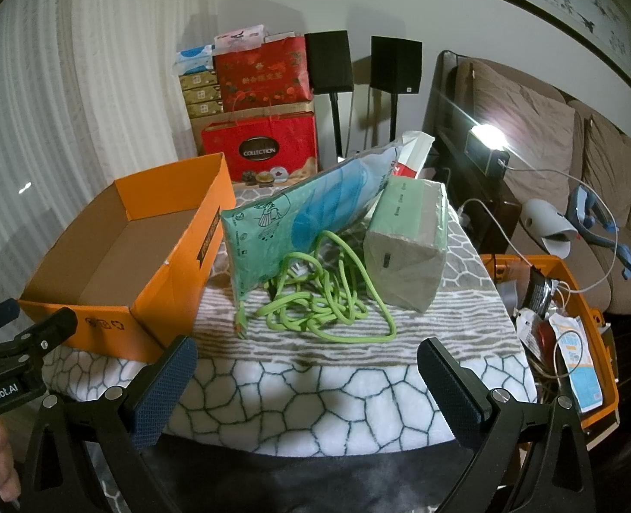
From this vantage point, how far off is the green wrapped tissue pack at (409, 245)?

Somewhere near 210 mm.

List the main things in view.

Orange box, green cord, wrapped packs, red boxes, speakers, lamp, sofa, orange basket, curtain, black grippers

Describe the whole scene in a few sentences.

A table draped with patterned cloth holds an open orange box, a coiled green cord and a couple of plastic-wrapped packs, with red gift boxes stacked at the back. Two black speakers on stands are behind the table, and a brown sofa and a lit lamp are on the right. Black gripper jaws reach in from the bottom of the view.

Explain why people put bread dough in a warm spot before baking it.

Warmth helps the yeast make gas, so the dough rises and the bread turns out light.

